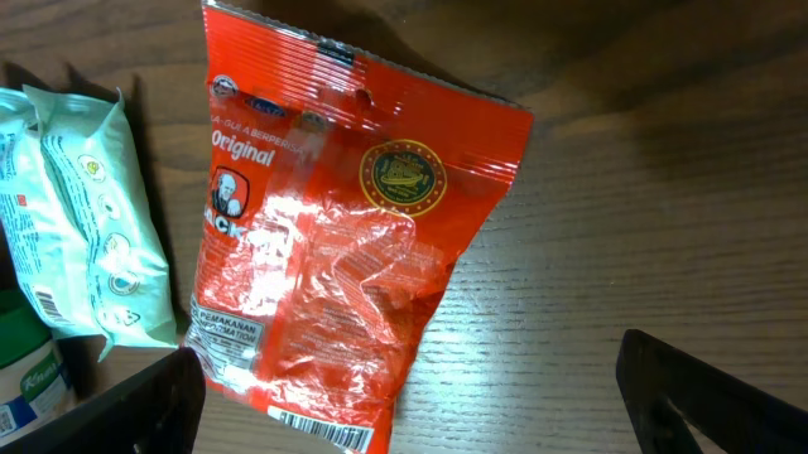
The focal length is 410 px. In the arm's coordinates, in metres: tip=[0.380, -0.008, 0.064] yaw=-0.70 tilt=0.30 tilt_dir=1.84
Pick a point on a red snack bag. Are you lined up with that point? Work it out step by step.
Red snack bag: at (369, 155)
Going straight down, the gripper lands at: (439, 282)
Error right in the picture ≈ -0.024 m
Error up in the picture ≈ 0.045 m
Picture right, in the arm's axes = (cos(yaw), sin(yaw)) = (cos(-0.70), sin(-0.70)) = (0.765, -0.644)
Picture up, in the arm's axes = (-sin(yaw), cos(yaw)) = (0.644, 0.765)
Move = error right * picture right + error up * picture up = -0.024 * (0.765, -0.644) + 0.045 * (0.644, 0.765) = (0.011, 0.050) m
New position = tip + move = (0.380, -0.008) + (0.011, 0.050) = (0.391, 0.042) m
Length of the move = sqrt(0.011^2 + 0.050^2) = 0.051 m
Lined up (within 0.02 m)? 0.051 >= 0.02, so no
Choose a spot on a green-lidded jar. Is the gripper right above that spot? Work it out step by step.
Green-lidded jar: at (38, 397)
Going straight down, the gripper lands at: (439, 282)
Error right in the picture ≈ -0.207 m
Error up in the picture ≈ -0.086 m
Picture right, in the arm's axes = (cos(yaw), sin(yaw)) = (cos(-0.70), sin(-0.70)) = (0.765, -0.644)
Picture up, in the arm's axes = (-sin(yaw), cos(yaw)) = (0.644, 0.765)
Move = error right * picture right + error up * picture up = -0.207 * (0.765, -0.644) + (-0.086) * (0.644, 0.765) = (-0.214, 0.068) m
New position = tip + move = (0.380, -0.008) + (-0.214, 0.068) = (0.166, 0.060) m
Length of the move = sqrt((-0.214)^2 + 0.068^2) = 0.225 m
Lined up (within 0.02 m)? 0.225 >= 0.02, so no
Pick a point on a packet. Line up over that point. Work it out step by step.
Packet: at (91, 266)
Going straight down, the gripper lands at: (439, 282)
Error right in the picture ≈ -0.163 m
Error up in the picture ≈ -0.010 m (measured parallel to the ground, though from here the point appears above the landing spot)
Picture right, in the arm's axes = (cos(yaw), sin(yaw)) = (cos(-0.70), sin(-0.70)) = (0.765, -0.644)
Picture up, in the arm's axes = (-sin(yaw), cos(yaw)) = (0.644, 0.765)
Move = error right * picture right + error up * picture up = -0.163 * (0.765, -0.644) + (-0.010) * (0.644, 0.765) = (-0.131, 0.097) m
New position = tip + move = (0.380, -0.008) + (-0.131, 0.097) = (0.249, 0.089) m
Length of the move = sqrt((-0.131)^2 + 0.097^2) = 0.163 m
Lined up to begin with (within 0.02 m)? 0.163 >= 0.02, so no
